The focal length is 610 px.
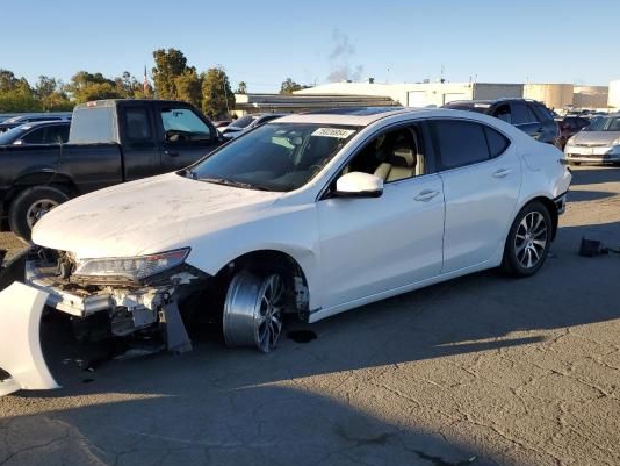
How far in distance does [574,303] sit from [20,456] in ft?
14.9

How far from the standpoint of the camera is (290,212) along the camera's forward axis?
422cm

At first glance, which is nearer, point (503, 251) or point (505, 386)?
point (505, 386)

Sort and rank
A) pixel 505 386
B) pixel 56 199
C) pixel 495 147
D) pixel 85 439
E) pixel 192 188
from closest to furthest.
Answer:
pixel 85 439
pixel 505 386
pixel 192 188
pixel 495 147
pixel 56 199

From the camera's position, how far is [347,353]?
4298mm

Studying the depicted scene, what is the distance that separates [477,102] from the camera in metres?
14.4

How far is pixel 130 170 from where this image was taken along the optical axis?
811 cm

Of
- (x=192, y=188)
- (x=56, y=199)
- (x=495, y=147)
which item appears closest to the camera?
(x=192, y=188)

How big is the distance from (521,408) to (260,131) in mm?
3261

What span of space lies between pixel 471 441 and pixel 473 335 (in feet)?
5.12

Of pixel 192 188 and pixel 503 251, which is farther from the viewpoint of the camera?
pixel 503 251

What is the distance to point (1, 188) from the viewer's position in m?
7.14

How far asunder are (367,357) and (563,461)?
1508 mm

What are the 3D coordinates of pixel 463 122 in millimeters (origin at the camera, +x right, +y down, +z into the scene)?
(1395, -1001, 5628)

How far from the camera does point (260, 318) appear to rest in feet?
13.6

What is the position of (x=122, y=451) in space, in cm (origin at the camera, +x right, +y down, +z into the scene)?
(-96, 112, 308)

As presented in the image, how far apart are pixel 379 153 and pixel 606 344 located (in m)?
2.25

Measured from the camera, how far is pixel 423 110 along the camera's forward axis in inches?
215

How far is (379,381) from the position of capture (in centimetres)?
389

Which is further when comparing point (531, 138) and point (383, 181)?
point (531, 138)

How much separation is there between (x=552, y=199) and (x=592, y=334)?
1.85 metres

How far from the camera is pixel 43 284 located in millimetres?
3852

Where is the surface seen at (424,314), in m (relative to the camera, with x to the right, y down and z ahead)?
(0.95, 0.68, 5.12)
